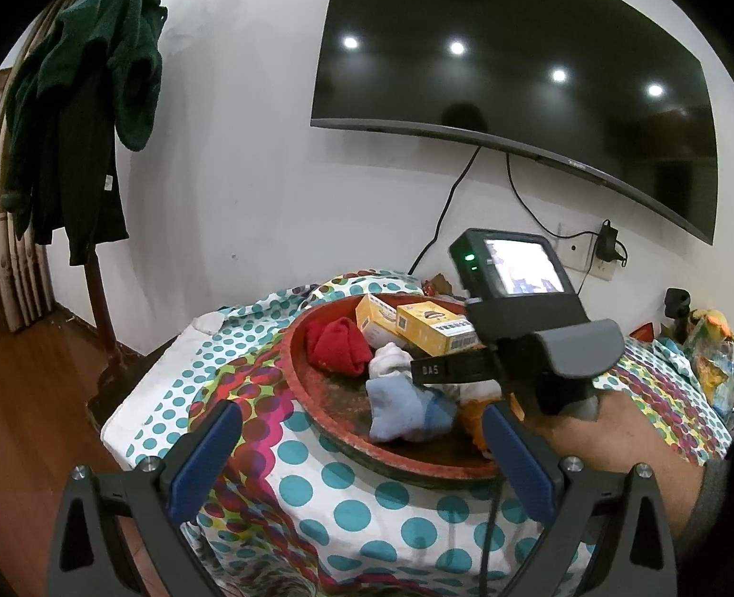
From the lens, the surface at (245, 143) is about 59 cm away.
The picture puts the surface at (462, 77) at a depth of 37 cm.
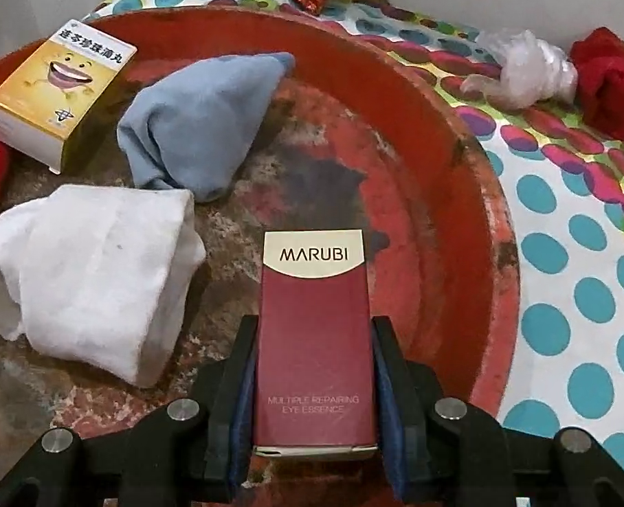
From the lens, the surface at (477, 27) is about 31 cm away.
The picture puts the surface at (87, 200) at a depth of 13 cm.
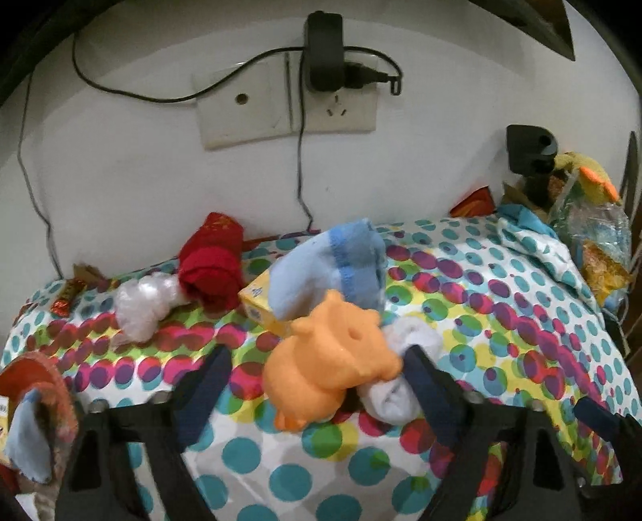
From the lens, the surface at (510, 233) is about 25 cm away.
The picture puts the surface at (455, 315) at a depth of 19 cm.
